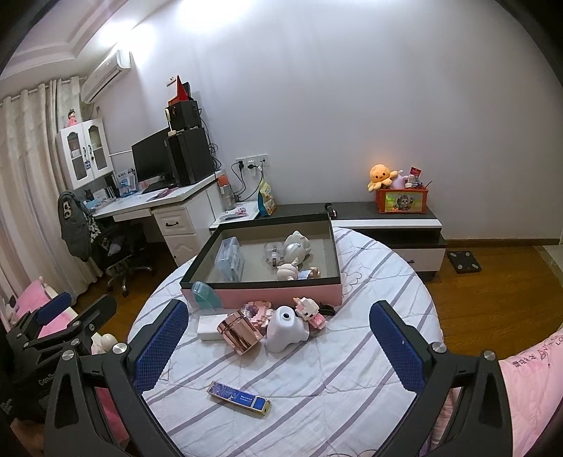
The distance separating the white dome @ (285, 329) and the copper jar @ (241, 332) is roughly 2.3 in.
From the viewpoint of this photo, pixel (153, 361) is 2.7 in away.
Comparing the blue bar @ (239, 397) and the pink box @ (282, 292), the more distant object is the pink box.
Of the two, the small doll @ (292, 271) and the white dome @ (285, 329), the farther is the small doll.
